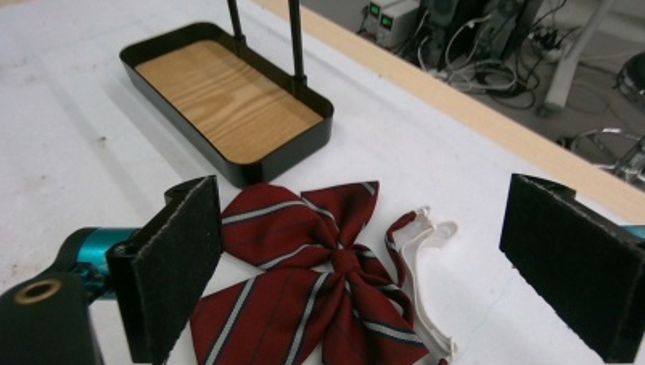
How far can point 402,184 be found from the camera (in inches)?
10.62

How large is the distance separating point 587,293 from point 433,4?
1.521 meters

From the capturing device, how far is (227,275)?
21.8 centimetres

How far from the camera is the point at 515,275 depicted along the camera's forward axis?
224 mm

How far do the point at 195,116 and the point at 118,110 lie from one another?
0.077 meters

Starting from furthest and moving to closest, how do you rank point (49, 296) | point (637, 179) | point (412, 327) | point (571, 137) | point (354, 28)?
point (354, 28) → point (571, 137) → point (637, 179) → point (412, 327) → point (49, 296)

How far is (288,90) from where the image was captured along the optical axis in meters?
0.316

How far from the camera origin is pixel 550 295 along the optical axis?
0.082 metres

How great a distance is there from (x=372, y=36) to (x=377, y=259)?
162.1cm

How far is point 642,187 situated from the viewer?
1.001 m

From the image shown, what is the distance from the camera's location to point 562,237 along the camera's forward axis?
0.077 meters

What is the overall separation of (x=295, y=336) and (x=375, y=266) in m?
0.062

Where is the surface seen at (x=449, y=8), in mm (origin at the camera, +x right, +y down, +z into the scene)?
(485, -663, 1318)

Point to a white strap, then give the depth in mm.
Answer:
(415, 275), 217 mm

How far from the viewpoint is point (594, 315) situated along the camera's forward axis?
0.070 metres

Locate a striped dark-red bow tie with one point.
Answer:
[319, 283]

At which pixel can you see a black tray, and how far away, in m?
(225, 97), 0.314 m

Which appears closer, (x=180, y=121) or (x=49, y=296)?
(x=49, y=296)

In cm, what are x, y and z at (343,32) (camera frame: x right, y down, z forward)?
(2.7, -19.3, 44.9)
